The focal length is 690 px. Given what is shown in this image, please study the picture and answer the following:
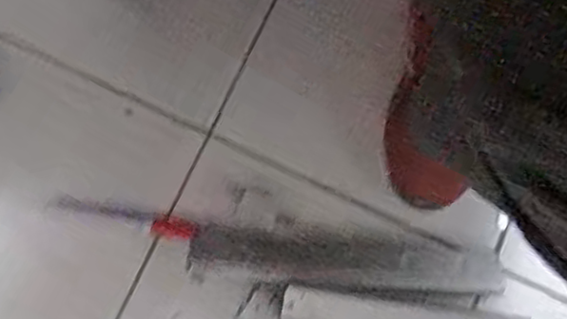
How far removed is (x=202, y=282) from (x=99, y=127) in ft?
0.594

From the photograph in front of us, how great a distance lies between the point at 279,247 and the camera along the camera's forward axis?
0.635 m

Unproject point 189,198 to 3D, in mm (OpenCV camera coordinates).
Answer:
(-89, 37, 655)

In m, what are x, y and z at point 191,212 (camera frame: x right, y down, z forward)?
(-0.087, 0.050, 0.651)

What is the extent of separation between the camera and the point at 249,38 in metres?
0.683

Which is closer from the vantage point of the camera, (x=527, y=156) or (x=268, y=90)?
(x=527, y=156)

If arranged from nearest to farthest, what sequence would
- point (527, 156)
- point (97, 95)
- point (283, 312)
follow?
point (527, 156), point (283, 312), point (97, 95)

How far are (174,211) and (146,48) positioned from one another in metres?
0.163

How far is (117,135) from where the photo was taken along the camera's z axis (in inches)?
26.29

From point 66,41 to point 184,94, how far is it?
125 millimetres

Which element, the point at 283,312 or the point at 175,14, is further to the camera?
the point at 175,14

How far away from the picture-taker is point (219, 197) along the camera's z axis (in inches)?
25.69

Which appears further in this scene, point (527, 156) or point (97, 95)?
point (97, 95)

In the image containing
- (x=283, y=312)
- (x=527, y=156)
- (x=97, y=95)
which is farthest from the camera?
(x=97, y=95)

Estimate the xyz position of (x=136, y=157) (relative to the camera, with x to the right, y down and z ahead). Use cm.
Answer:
(-14.3, -0.2, 66.6)

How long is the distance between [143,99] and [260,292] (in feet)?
0.720

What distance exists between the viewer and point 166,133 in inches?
26.43

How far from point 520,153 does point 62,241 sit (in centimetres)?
44.0

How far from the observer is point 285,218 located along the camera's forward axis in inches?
25.40

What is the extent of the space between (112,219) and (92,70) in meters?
0.147

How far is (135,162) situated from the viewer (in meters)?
0.665

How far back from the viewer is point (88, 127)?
26.14 inches

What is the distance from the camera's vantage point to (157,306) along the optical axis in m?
0.636
